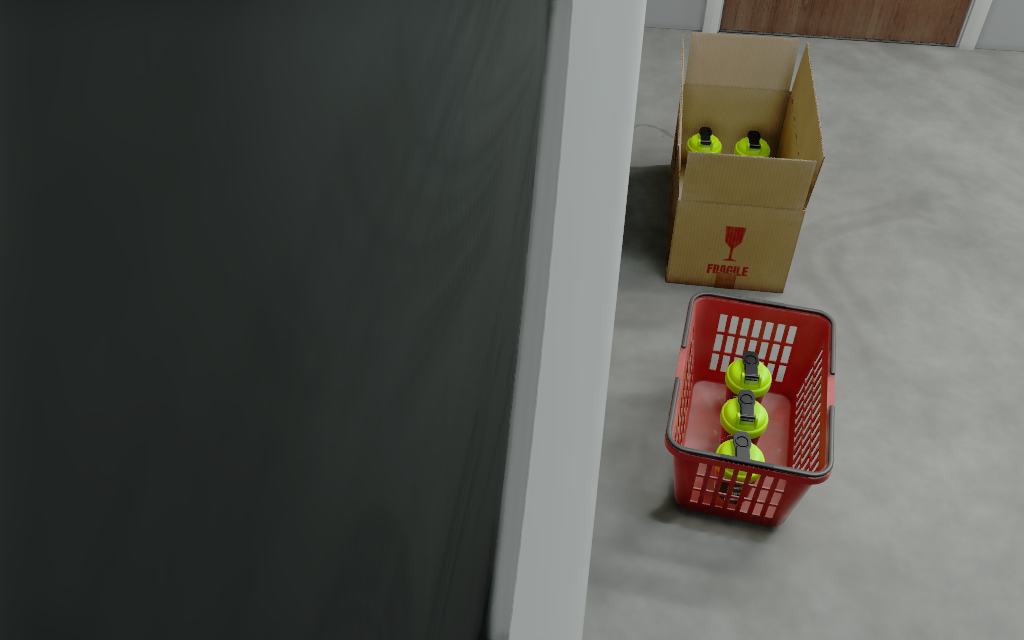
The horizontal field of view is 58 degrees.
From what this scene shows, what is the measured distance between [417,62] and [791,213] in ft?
5.245

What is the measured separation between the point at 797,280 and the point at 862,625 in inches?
36.17

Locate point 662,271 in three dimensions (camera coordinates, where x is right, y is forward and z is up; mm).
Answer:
(381, 2347, 123)

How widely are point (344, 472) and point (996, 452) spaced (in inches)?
69.56

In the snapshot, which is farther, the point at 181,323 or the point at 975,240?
the point at 975,240

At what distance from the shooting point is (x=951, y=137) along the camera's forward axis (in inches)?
108.24

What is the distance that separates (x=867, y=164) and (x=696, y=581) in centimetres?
147.4

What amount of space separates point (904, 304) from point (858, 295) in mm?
108

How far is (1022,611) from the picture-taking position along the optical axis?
169.4cm

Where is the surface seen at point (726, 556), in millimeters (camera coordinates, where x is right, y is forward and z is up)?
(412, 1778, -454)

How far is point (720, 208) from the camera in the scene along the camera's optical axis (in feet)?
6.988

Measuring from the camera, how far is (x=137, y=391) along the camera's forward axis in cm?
32.2

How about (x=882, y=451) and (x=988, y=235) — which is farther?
(x=988, y=235)

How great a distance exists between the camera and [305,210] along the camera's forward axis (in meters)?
0.472

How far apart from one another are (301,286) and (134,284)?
0.545ft

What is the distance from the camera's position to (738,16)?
316.0 cm

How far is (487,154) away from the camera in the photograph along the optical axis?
1.048m

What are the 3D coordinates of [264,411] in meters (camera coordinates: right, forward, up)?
(-0.118, 0.443, -0.044)

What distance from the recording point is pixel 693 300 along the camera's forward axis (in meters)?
1.932

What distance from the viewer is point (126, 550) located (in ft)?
1.067

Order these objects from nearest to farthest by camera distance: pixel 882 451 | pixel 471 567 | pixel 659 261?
pixel 471 567 < pixel 882 451 < pixel 659 261

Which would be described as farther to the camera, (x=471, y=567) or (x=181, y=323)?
(x=471, y=567)

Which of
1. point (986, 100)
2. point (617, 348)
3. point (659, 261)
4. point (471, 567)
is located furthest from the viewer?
point (986, 100)
